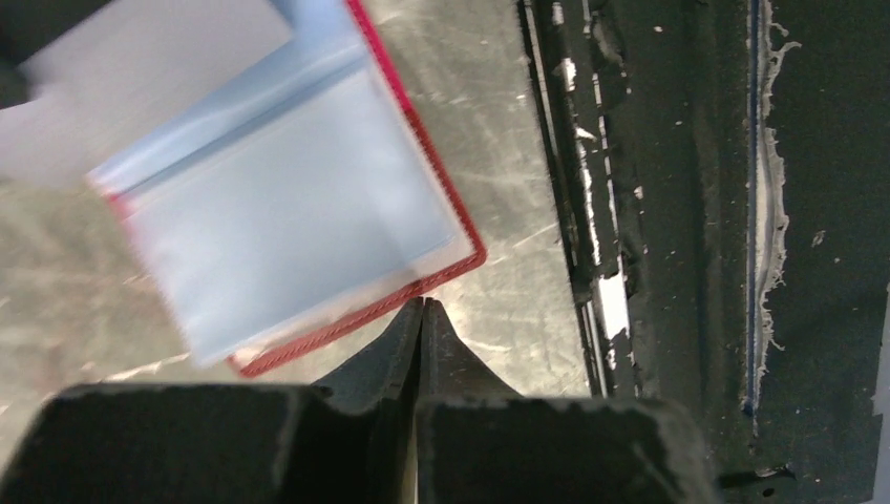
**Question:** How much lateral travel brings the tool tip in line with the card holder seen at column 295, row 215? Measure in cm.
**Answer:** 4.2 centimetres to the left

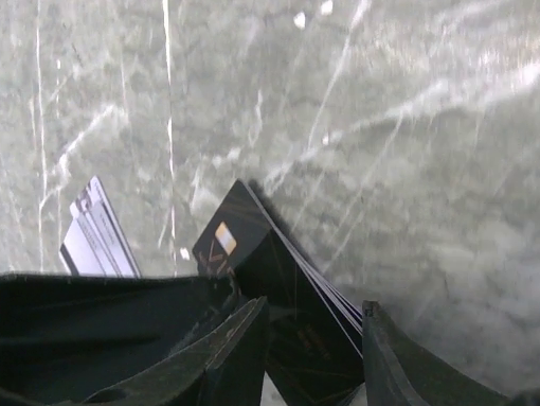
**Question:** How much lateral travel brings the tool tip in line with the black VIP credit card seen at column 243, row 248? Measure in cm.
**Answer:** 2.9 centimetres to the left

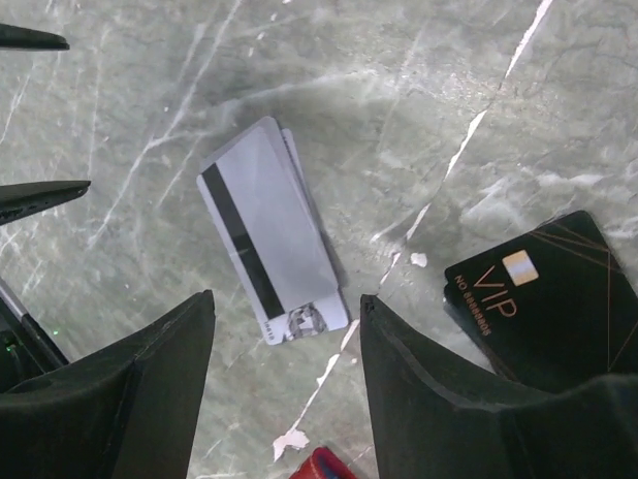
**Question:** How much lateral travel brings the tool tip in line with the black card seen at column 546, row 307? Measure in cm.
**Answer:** 9.3 centimetres to the right

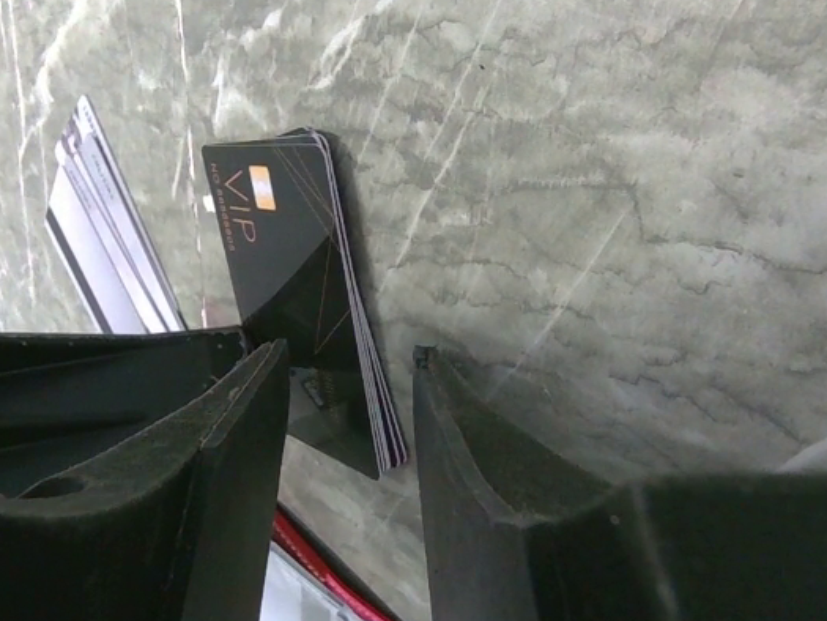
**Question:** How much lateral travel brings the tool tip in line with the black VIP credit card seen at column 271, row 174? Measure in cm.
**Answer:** 1.9 centimetres to the left

